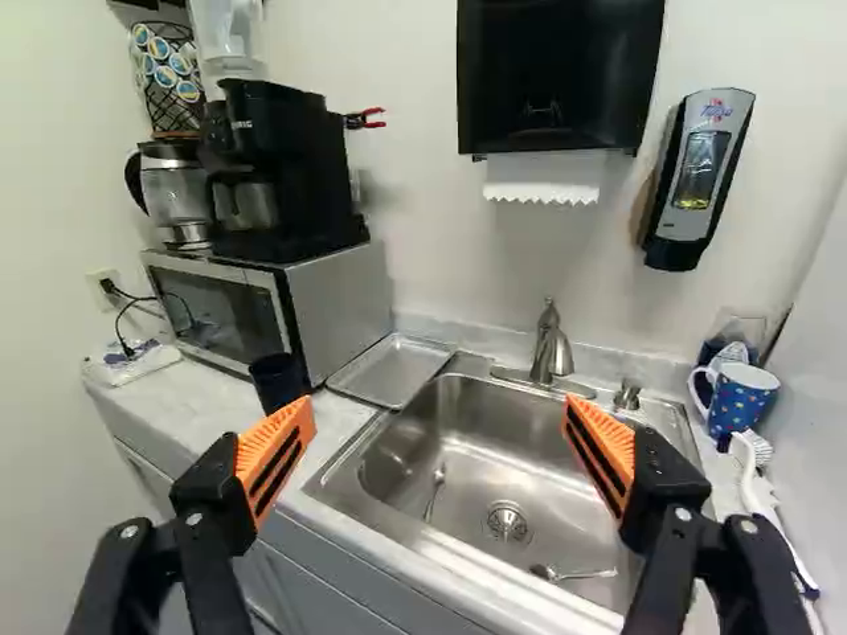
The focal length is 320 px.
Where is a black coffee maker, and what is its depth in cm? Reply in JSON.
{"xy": [271, 146], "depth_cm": 59.4}
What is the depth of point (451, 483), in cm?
78.8
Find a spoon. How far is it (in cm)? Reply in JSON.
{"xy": [440, 475], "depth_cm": 79.8}
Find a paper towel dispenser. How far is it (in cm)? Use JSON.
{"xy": [553, 73], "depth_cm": 46.0}
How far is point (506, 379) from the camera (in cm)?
82.4
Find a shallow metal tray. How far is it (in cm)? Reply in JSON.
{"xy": [387, 376], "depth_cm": 84.8}
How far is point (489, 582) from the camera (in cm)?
41.4
